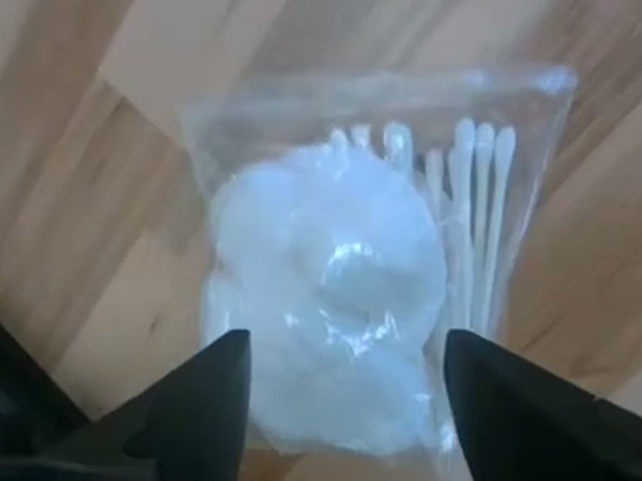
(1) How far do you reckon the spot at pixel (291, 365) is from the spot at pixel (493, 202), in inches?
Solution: About 2.6 inches, straight-line.
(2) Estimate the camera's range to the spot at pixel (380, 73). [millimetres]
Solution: The depth is 143 millimetres.
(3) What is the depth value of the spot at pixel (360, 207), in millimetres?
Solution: 130 millimetres, roughly.
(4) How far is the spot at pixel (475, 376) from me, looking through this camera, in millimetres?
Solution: Its depth is about 90 millimetres.
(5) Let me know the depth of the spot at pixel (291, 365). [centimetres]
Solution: That's 13.5 centimetres.
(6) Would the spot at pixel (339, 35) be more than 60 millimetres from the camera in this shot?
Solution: Yes
